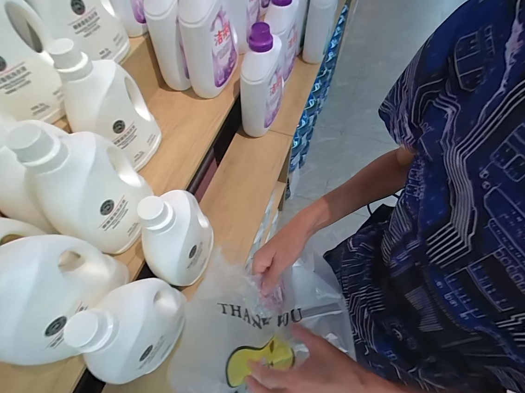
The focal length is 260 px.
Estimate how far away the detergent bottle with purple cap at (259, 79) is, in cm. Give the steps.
Endpoints: (261, 22), (261, 136)
Actual size ≈ 35.6 cm
Apparent size = 136 - 22 = 114 px
Depth = focal length × actual size / apparent size = 260 × 35.6 / 114 = 81.2 cm
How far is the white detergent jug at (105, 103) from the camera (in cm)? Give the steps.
Endpoints: (52, 40), (139, 170)
Actual size ≈ 35.2 cm
Apparent size = √((139 - 52)² + (170 - 40)²) = 156 px
Depth = focal length × actual size / apparent size = 260 × 35.2 / 156 = 58.7 cm
